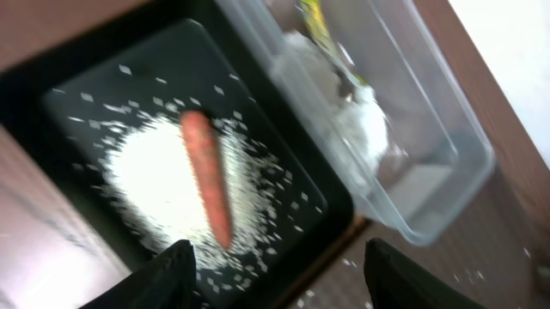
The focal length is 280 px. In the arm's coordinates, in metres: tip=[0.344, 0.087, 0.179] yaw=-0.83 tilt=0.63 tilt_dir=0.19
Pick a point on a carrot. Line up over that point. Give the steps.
Carrot: at (206, 185)
Going straight down, the gripper lands at: (208, 204)
Offset right in the image ~ -0.002 m
Offset up in the image ~ 0.017 m
Image right, in the arm's axes = (cos(yaw), sin(yaw)) = (cos(-0.83), sin(-0.83)) = (0.675, -0.738)
Image up, in the arm's axes = (-sin(yaw), cos(yaw)) = (0.738, 0.675)
Move = offset right * image right + offset up * image up = -0.002 * (0.675, -0.738) + 0.017 * (0.738, 0.675) = (0.011, 0.013) m
Goal = tip + move = (0.344, 0.087) + (0.011, 0.013) = (0.355, 0.100) m
Distance to move = sqrt(0.011**2 + 0.013**2) = 0.017 m
Lined up to begin with (within 0.02 m)? 0.017 < 0.02, so yes
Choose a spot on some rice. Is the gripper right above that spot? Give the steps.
Rice: at (155, 185)
Going straight down, the gripper lands at: (208, 204)
Offset right in the image ~ -0.046 m
Offset up in the image ~ 0.016 m
Image right, in the arm's axes = (cos(yaw), sin(yaw)) = (cos(-0.83), sin(-0.83)) = (0.675, -0.738)
Image up, in the arm's axes = (-sin(yaw), cos(yaw)) = (0.738, 0.675)
Move = offset right * image right + offset up * image up = -0.046 * (0.675, -0.738) + 0.016 * (0.738, 0.675) = (-0.019, 0.045) m
Goal = tip + move = (0.344, 0.087) + (-0.019, 0.045) = (0.325, 0.132) m
Distance to move = sqrt((-0.019)**2 + 0.045**2) = 0.049 m
Lined up (within 0.02 m)? 0.049 >= 0.02, so no
